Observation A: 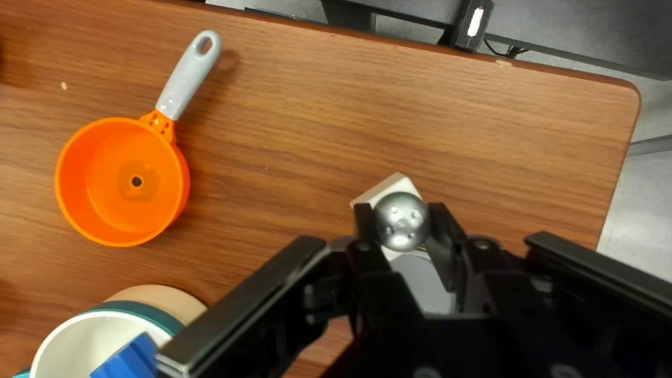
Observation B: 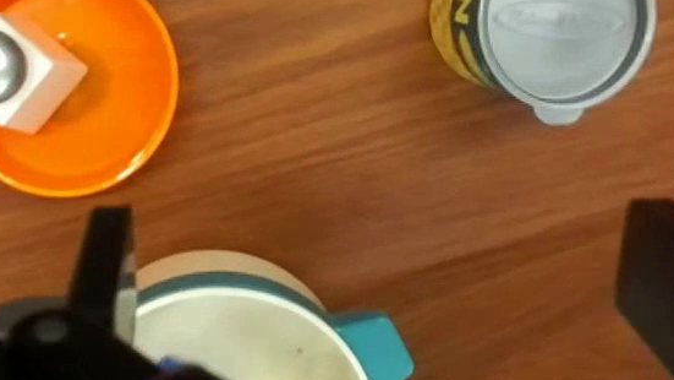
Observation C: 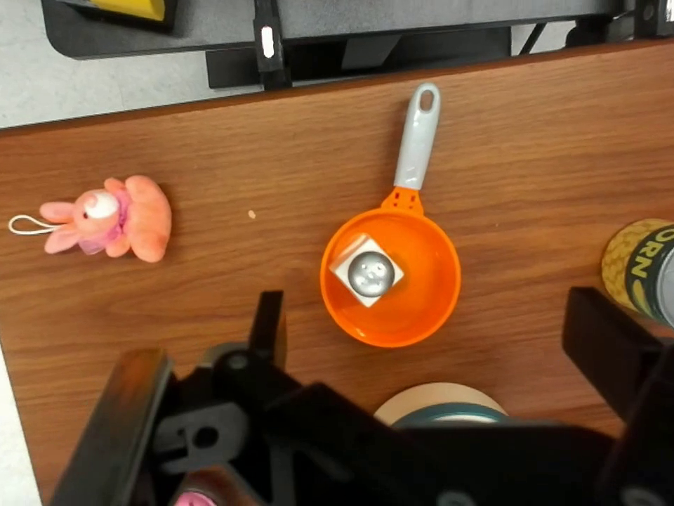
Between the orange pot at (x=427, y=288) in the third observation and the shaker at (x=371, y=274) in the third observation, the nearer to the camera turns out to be the shaker.
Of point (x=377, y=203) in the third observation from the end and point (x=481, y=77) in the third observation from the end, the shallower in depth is point (x=377, y=203) in the third observation from the end.
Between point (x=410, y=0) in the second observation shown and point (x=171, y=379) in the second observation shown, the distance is 300 millimeters.
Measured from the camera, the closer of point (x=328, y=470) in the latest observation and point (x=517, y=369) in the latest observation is point (x=328, y=470) in the latest observation.
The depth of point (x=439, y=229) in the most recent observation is 325 millimeters.
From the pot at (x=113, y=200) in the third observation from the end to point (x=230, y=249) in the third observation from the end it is 95 millimeters.
